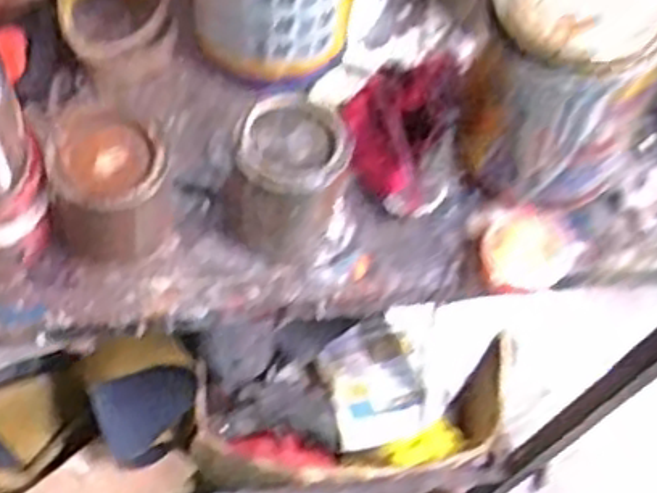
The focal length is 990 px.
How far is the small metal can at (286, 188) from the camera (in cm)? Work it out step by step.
Opposite edges: (288, 92), (288, 264)
Physical span ≈ 10.1 cm
Apparent span = 264 - 92 = 172 px
Depth = focal length × physical span / apparent span = 990 × 10.1 / 172 = 58.1 cm
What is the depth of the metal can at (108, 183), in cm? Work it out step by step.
Opposite edges: (108, 105), (108, 263)
Physical span ≈ 9.1 cm
Apparent span = 263 - 105 = 158 px
Depth = focal length × physical span / apparent span = 990 × 9.1 / 158 = 57.0 cm
